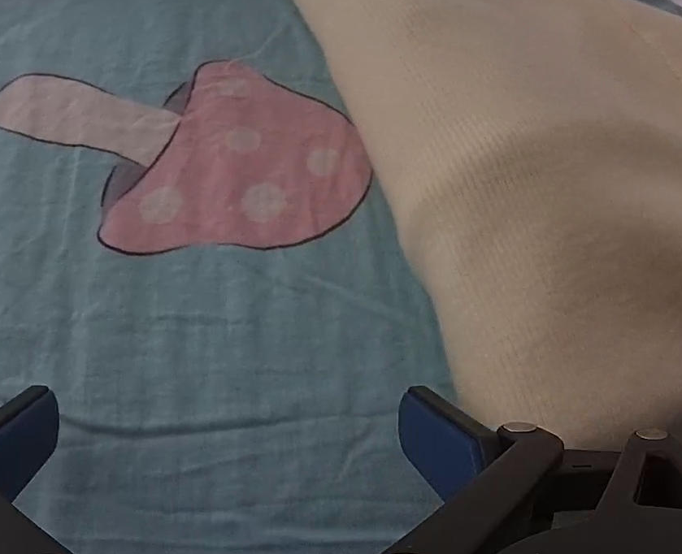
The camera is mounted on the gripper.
> What depth does the camera see the spot at [308, 384] at?
1) 11 cm
2) 18 cm
2)
> Estimate the camera's range to the spot at [52, 148].
1) 40 cm
2) 75 cm
3) 11 cm
4) 21 cm
4)
> How far is the spot at [248, 529] from where the picture was taken?
1) 7 cm
2) 10 cm
3) 15 cm
4) 4 cm
3)
> What's the z-distance of the spot at [461, 239] from the camera?
1) 17 cm
2) 35 cm
3) 8 cm
4) 70 cm
1)
